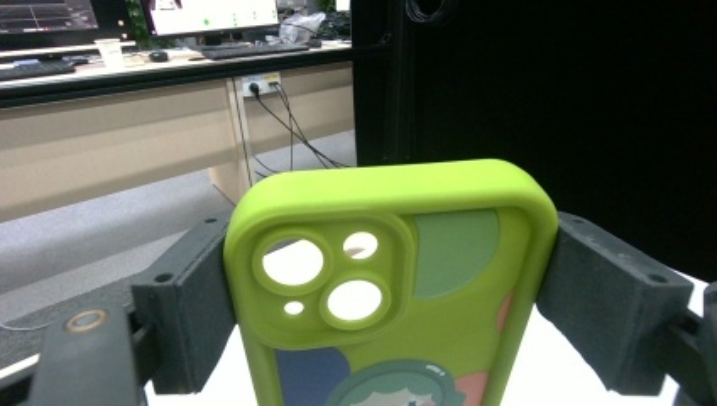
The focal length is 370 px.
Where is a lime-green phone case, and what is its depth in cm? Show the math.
Pixel: (386, 257)
Edges: (229, 282), (540, 282)
Size in pixels = 540 - 229 = 311 px
Real size ≈ 7.5 cm
Distance = focal length · real size / size in pixels = 370 · 7.5 / 311 = 8.9 cm
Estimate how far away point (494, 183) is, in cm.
8.1
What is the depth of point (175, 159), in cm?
147.9
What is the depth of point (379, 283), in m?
0.085
